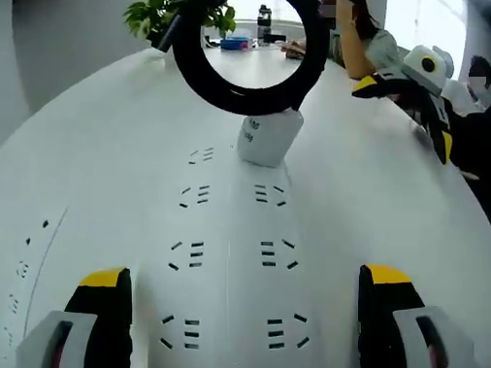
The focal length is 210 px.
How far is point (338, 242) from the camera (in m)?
0.148
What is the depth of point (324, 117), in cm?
30.2
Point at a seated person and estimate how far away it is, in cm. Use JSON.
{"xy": [355, 29], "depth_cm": 43.5}
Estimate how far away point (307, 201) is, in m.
0.180
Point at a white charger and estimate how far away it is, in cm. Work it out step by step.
Pixel: (269, 135)
Endpoints: (242, 125), (292, 142)
Size in the image = √((292 - 242)² + (142 - 125)²) = 53 px
Real size ≈ 4.0 cm
Distance from the camera = focal length × real size / size in the image = 210 × 4.0 / 53 = 15.8 cm
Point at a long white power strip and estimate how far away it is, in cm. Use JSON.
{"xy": [230, 266], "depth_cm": 10.5}
